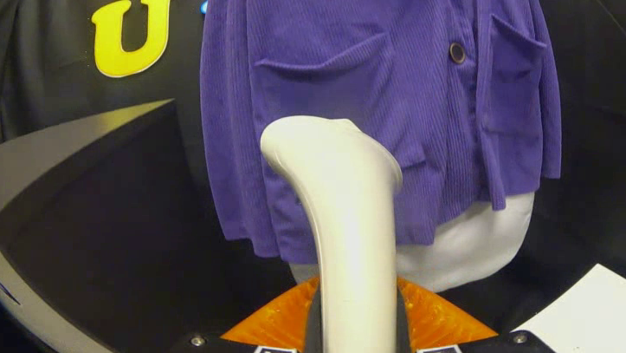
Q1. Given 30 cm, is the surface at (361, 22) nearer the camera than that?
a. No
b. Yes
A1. b

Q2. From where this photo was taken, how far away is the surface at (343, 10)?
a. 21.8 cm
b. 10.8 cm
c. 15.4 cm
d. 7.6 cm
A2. a

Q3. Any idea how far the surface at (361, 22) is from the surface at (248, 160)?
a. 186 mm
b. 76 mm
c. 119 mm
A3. a

